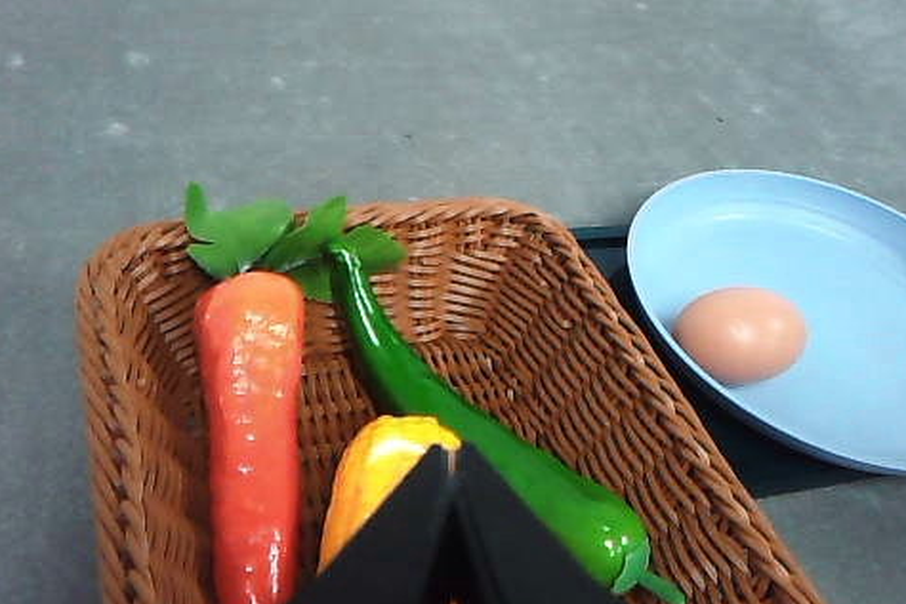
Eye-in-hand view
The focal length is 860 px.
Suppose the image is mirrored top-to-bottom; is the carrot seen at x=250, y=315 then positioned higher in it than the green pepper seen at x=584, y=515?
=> No.
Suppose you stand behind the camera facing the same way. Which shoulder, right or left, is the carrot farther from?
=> Right.
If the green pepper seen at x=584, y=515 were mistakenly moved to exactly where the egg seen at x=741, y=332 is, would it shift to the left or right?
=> Right.
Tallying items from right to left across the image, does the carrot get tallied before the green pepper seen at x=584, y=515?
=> No.
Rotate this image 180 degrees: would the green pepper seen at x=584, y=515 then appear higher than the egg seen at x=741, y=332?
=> Yes.
